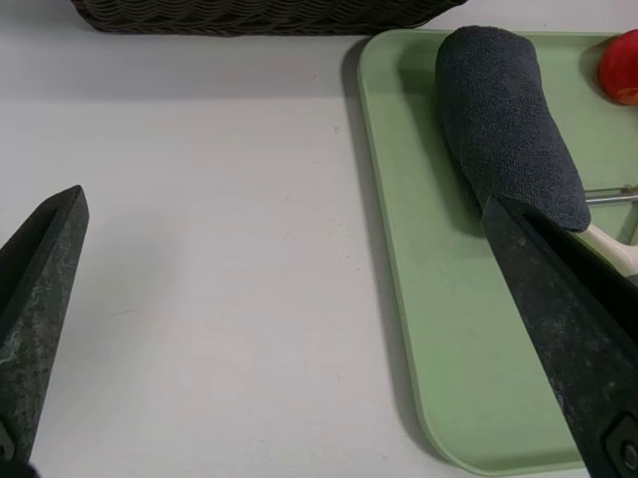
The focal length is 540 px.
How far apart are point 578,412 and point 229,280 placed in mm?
214

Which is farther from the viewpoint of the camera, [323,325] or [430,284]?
[430,284]

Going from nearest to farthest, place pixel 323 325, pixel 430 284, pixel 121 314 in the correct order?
pixel 121 314 → pixel 323 325 → pixel 430 284

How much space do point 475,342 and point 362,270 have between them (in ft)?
0.238

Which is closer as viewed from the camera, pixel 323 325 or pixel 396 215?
pixel 323 325

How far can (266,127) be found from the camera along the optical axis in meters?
0.325

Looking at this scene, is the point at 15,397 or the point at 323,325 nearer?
the point at 15,397

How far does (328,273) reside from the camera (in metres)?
0.304

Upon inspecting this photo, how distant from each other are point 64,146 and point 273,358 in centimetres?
16.9

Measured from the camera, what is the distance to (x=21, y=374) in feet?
0.253

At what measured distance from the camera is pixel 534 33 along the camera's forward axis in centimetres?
39.0

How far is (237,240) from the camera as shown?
0.974 ft

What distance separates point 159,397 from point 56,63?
0.209 m

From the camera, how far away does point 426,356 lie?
299 mm

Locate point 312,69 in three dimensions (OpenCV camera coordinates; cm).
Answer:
(-0.5, -11.0, 34.8)

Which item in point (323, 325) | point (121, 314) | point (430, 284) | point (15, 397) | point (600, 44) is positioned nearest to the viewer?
point (15, 397)

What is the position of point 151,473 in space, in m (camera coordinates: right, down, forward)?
(-0.080, 0.112, 0.248)

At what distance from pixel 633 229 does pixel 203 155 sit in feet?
0.887

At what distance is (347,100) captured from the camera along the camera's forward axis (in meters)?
0.346

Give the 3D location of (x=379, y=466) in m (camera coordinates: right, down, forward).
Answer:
(0.029, 0.114, 0.276)

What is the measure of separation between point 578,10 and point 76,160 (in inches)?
14.81

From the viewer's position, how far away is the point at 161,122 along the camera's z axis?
0.309 m

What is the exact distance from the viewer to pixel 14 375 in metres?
0.074
